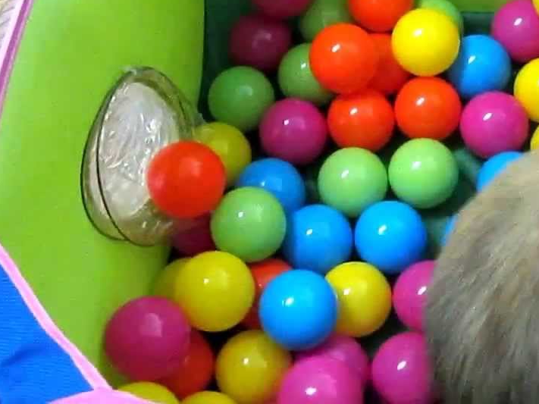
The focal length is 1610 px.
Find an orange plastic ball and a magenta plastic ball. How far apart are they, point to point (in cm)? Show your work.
Orange plastic ball: pixel (185, 180), depth ~ 129.4 cm
Magenta plastic ball: pixel (148, 338), depth ~ 120.8 cm
Gap across the image ~ 11.8 cm
Depth gap = 129.4 - 120.8 = 8.6 cm
Straight-line distance = sqrt(gap across the image**2 + depth gap**2) = sqrt(11.8**2 + 8.6**2) = 14.6 cm
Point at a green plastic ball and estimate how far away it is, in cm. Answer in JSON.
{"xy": [249, 223], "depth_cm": 132.6}
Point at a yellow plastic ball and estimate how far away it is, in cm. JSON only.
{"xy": [214, 290], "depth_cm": 128.9}
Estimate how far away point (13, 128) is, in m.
1.119
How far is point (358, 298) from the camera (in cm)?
133.3
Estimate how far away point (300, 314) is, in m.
1.280
